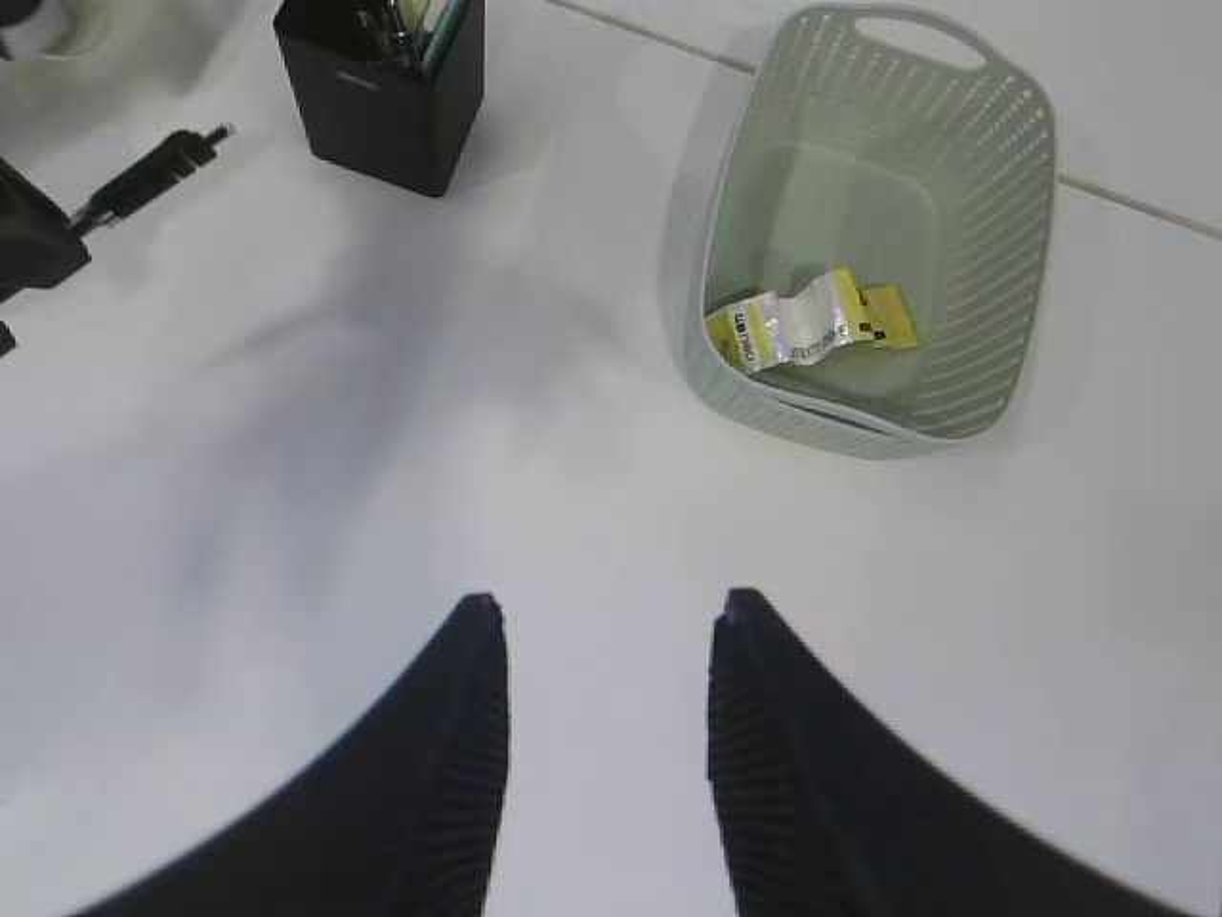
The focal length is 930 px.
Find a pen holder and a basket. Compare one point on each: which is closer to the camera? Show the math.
Pen holder: pixel (384, 123), depth ≈ 45.0 cm
Basket: pixel (892, 163), depth ≈ 54.0 cm
Comparison: 45.0 < 54.0
Answer: pen holder
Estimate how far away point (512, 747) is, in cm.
43.8
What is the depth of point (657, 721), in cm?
44.9
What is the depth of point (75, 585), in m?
0.43
